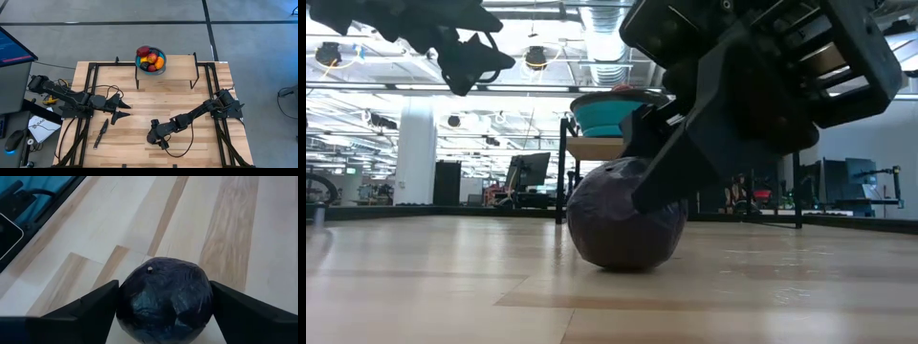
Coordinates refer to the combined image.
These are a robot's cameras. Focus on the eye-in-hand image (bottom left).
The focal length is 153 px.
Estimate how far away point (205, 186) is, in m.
0.204
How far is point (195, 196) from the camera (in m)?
0.196
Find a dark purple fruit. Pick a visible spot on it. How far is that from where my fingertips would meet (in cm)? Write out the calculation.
Where the fingertips would meet: at (164, 287), depth ≈ 10.9 cm
Dark purple fruit: at (163, 298), depth ≈ 8.2 cm
Ahead = object depth - fingertip depth = 8.2 - 10.9 = -2.7 cm
Right of the fingertips ≈ -0.3 cm
Down from the fingertips ≈ 0.1 cm
Straight-line distance = √(ahead² + right² + down²) = √((-2.7)² + (-0.3)² + 0.1²) = 2.7 cm
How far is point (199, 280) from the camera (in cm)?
9.1
